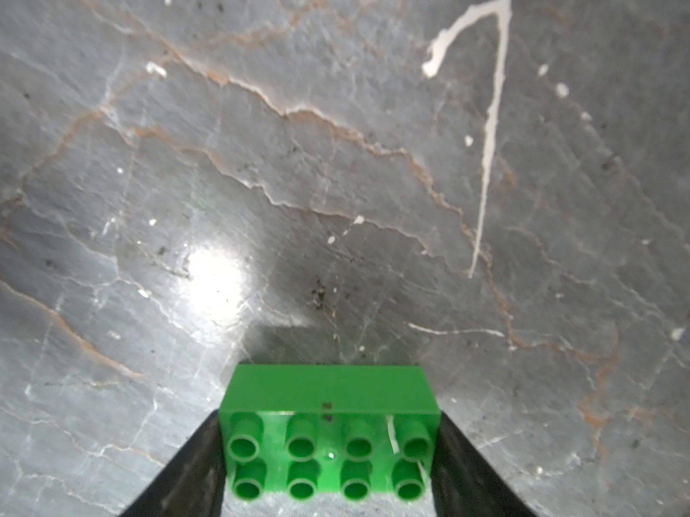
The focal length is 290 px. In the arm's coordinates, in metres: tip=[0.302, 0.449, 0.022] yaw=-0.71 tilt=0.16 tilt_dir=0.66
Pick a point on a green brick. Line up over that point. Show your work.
Green brick: pixel (313, 424)
Going straight down, the gripper lands at: (334, 424)
Gap right in the image ≈ -0.006 m
Gap up in the image ≈ 0.011 m
Image right, in the arm's axes = (cos(yaw), sin(yaw)) = (cos(-0.71), sin(-0.71)) = (0.758, -0.652)
Image up, in the arm's axes = (-sin(yaw), cos(yaw)) = (0.652, 0.758)
Move = gap right × image right + gap up × image up = -0.006 × (0.758, -0.652) + 0.011 × (0.652, 0.758) = (0.003, 0.012) m
New position = tip + move = (0.302, 0.449) + (0.003, 0.012) = (0.305, 0.461) m
Distance to move = √(0.003² + 0.012²) = 0.012 m
Already lined up (within 0.02 m)? 0.012 < 0.02, so yes
